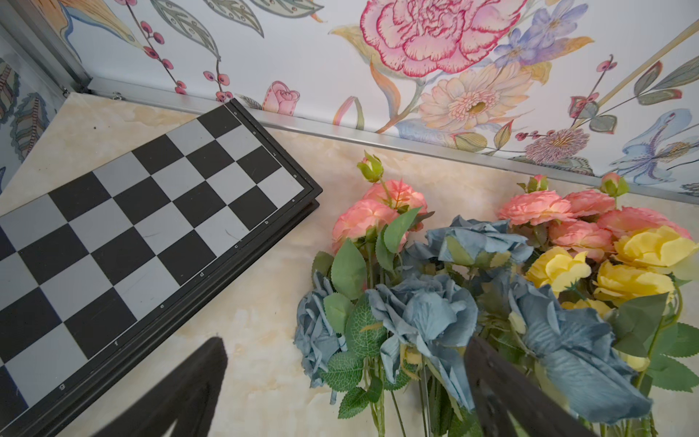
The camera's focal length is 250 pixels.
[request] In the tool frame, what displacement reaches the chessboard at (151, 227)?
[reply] 17.8 cm to the left, 2.4 cm down, 13.3 cm forward
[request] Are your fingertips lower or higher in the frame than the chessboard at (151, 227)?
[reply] lower
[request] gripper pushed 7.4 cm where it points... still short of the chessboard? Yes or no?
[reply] yes
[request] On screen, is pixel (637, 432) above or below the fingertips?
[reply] below
